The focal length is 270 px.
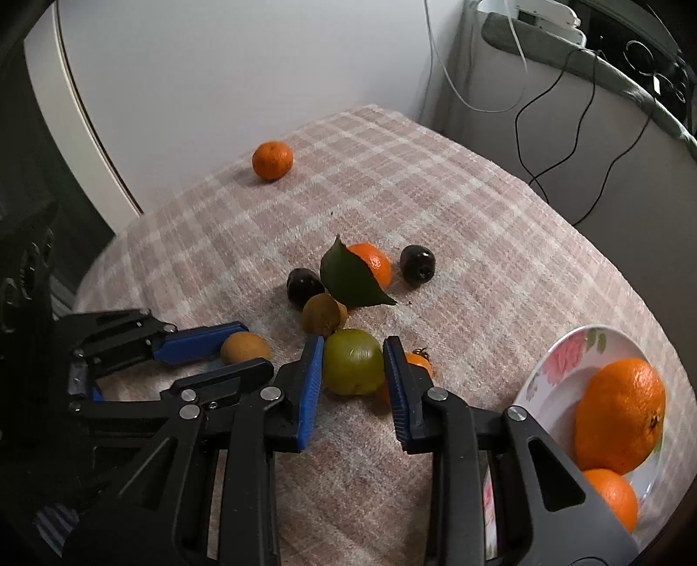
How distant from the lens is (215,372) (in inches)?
4.33

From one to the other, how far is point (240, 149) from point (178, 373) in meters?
0.264

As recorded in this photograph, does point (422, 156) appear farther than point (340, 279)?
Yes

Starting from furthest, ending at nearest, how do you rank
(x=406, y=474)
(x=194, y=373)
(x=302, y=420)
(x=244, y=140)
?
(x=244, y=140) → (x=194, y=373) → (x=406, y=474) → (x=302, y=420)

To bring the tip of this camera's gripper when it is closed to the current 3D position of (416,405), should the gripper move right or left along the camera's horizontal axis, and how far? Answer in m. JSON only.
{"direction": "right", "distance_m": 0.019}

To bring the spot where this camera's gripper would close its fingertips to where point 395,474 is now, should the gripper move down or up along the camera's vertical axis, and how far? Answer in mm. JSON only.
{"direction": "down", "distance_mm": 65}

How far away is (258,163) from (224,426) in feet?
0.733

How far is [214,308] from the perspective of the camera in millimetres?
164

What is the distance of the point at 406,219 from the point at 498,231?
0.080 m

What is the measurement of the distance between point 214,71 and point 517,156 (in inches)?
20.79

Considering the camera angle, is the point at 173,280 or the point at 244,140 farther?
the point at 244,140

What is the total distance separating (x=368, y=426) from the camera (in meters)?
0.124

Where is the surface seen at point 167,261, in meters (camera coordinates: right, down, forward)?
(-0.152, -0.011, 0.186)

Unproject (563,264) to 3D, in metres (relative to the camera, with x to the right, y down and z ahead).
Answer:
(0.185, -0.009, 0.179)

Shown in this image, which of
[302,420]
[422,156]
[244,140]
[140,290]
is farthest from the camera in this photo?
[244,140]

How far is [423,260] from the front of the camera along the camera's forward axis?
0.163m

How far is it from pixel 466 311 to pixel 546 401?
80 mm

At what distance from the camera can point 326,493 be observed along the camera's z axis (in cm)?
10.3

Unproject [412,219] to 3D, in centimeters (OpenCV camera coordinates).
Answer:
(4.9, -4.4, 20.6)

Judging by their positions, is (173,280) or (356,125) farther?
(356,125)

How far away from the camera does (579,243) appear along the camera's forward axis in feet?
0.631

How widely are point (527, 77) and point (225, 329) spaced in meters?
0.571

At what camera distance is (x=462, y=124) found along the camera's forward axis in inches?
19.53

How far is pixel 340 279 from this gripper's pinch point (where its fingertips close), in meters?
0.036

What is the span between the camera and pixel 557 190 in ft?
1.290

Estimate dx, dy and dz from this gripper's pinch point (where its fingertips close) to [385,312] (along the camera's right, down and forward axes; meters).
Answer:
(0.021, -0.013, 0.036)

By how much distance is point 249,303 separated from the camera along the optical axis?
0.166m
